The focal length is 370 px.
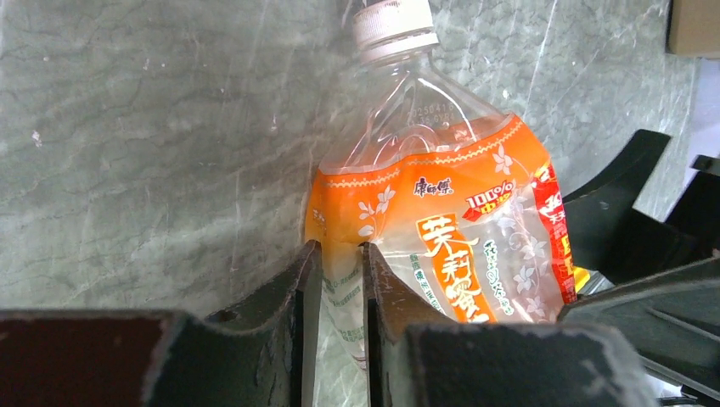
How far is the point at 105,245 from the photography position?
0.398 ft

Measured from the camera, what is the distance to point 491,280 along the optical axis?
16.5 cm

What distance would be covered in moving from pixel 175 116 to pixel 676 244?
266 millimetres

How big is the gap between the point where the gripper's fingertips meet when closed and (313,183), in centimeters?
3.5

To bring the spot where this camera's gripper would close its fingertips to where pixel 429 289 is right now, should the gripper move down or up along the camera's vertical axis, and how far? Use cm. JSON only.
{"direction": "down", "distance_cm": 1.9}

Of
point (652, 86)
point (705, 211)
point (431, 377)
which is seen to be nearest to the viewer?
point (431, 377)

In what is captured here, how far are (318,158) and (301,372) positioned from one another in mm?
100

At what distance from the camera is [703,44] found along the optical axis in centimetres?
38.4

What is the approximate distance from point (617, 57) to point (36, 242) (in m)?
0.437

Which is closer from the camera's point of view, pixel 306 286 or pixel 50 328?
pixel 50 328

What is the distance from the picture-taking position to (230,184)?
5.64 inches

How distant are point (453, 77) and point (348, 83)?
7.4cm

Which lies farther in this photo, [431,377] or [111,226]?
[111,226]

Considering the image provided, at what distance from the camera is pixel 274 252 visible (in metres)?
0.159

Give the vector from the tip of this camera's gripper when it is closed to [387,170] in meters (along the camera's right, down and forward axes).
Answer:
(0.017, -0.031, -0.006)

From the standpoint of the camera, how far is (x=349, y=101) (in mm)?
170

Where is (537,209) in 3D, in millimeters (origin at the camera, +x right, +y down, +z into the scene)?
(81, 2, 166)

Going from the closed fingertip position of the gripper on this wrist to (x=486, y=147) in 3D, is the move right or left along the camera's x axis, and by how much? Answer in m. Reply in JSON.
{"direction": "right", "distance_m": 0.058}

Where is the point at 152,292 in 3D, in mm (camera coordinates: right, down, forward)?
(-75, 31, 132)

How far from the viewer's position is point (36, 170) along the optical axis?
0.108 m

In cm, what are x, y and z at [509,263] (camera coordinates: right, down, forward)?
(6.9, 2.6, 16.8)

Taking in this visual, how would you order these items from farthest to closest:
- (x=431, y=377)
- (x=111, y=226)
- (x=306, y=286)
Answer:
(x=111, y=226)
(x=306, y=286)
(x=431, y=377)

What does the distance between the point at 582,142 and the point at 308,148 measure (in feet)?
0.897

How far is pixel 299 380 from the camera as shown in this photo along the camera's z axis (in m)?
0.082

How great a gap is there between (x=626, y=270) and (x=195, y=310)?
10.02 inches

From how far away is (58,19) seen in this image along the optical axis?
10.6cm

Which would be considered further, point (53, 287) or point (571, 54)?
point (571, 54)
